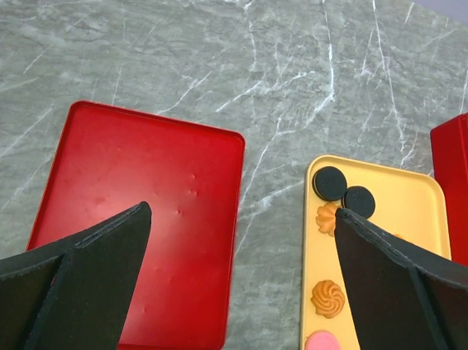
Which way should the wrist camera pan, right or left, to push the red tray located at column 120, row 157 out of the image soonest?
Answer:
Right
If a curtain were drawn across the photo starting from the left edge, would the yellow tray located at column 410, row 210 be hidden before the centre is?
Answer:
No
